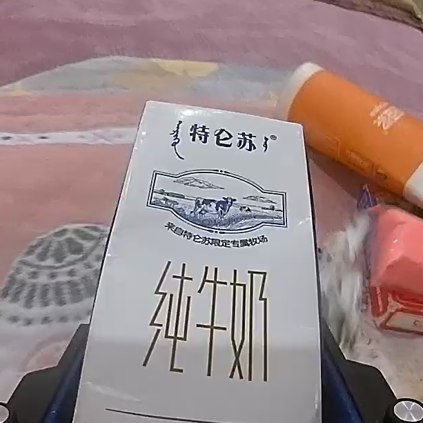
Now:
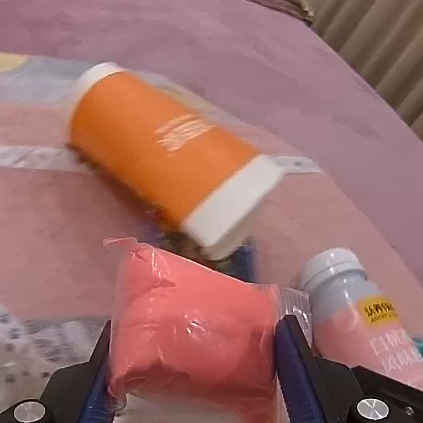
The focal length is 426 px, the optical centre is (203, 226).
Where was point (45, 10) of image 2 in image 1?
[183, 33]
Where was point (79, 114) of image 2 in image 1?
[296, 104]
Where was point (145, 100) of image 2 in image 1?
[352, 90]
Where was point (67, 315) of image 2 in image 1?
hidden
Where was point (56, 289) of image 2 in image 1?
hidden
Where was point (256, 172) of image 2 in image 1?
out of view
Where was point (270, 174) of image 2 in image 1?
out of view
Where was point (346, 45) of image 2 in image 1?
out of view
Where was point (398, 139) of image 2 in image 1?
out of view
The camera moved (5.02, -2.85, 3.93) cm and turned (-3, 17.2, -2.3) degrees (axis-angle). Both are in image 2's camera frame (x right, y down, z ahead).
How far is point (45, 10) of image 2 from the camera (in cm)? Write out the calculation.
In image 1: (183, 33)
Lens distortion: too large to triangulate
Estimated depth ~ 76.8 cm
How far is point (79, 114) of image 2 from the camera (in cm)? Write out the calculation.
In image 1: (296, 104)
Lens distortion: too large to triangulate
Estimated depth ~ 21.0 cm
